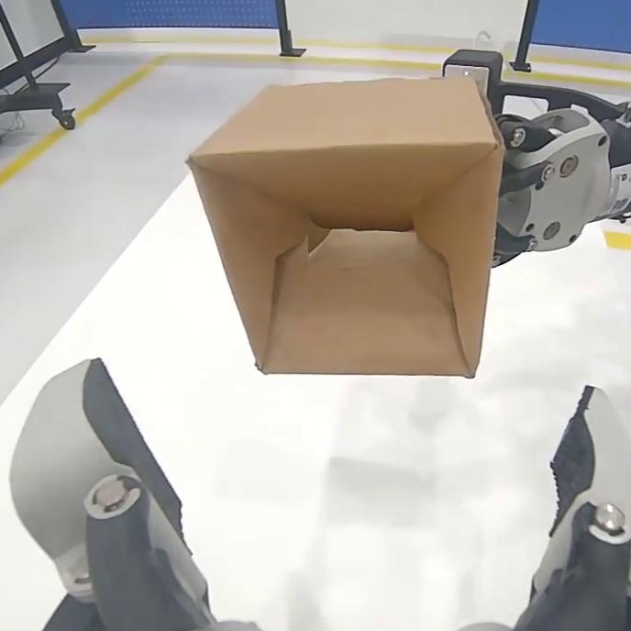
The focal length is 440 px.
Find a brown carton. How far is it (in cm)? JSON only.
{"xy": [350, 202], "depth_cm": 14.0}
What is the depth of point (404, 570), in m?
0.314
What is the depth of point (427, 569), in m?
0.315
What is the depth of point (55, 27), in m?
2.732
